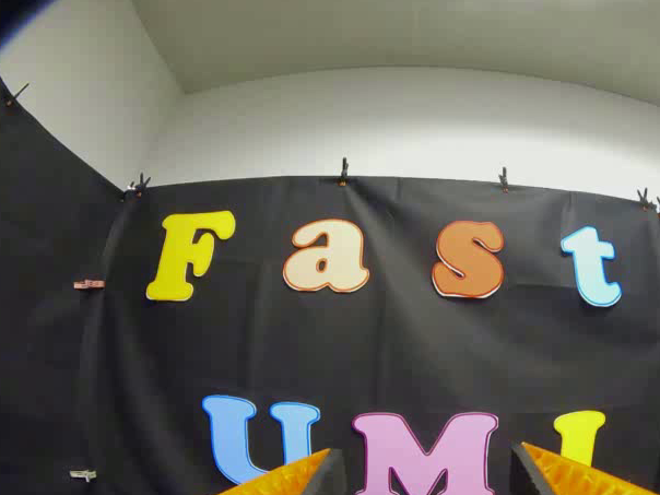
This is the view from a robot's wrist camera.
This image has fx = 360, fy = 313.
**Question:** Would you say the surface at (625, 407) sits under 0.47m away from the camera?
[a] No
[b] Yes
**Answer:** [a] No

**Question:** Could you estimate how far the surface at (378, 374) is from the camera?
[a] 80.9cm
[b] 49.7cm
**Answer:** [a] 80.9cm

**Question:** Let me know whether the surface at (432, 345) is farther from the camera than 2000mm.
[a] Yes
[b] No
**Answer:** [b] No

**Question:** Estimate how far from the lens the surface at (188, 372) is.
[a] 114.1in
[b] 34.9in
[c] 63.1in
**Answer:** [b] 34.9in

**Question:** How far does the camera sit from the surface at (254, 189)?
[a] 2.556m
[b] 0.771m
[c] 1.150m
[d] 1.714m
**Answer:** [c] 1.150m

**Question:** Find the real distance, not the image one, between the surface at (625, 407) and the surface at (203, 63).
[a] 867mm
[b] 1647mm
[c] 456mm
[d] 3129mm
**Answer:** [d] 3129mm

